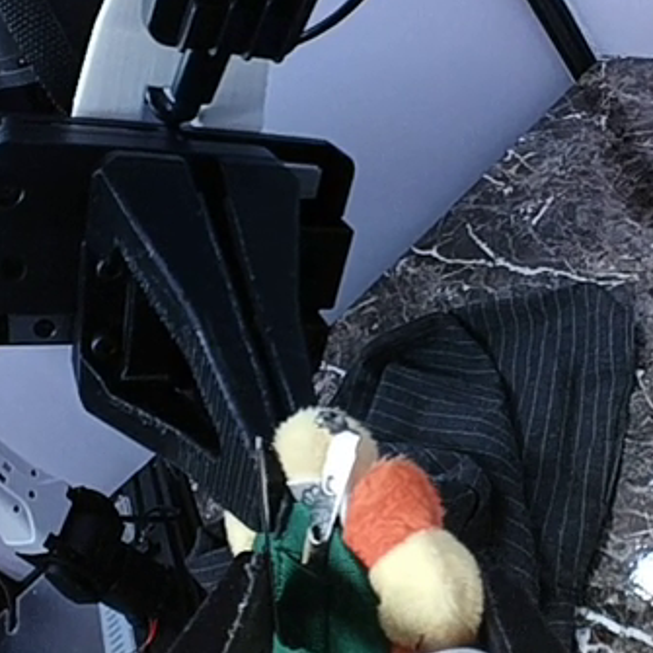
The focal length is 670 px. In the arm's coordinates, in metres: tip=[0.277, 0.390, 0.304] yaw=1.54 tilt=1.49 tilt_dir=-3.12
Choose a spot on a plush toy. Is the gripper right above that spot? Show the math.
Plush toy: pixel (379, 589)
Spot straight below the gripper: (371, 580)
Gap right in the picture ≈ 0.006 m
Gap up in the picture ≈ -0.007 m
Picture right, in the arm's axes = (cos(yaw), sin(yaw)) = (cos(1.54), sin(1.54)) = (0.031, 1.000)
Picture up, in the arm's axes = (-sin(yaw), cos(yaw)) = (-1.000, 0.031)
Move = gap right * picture right + gap up * picture up = 0.006 * (0.031, 1.000) + (-0.007) * (-1.000, 0.031) = (0.007, 0.006) m
New position = tip + move = (0.277, 0.390) + (0.007, 0.006) = (0.284, 0.396) m
Distance to move = sqrt(0.007^2 + 0.006^2) = 0.009 m
Lined up (within 0.02 m)? 0.009 < 0.02, so yes
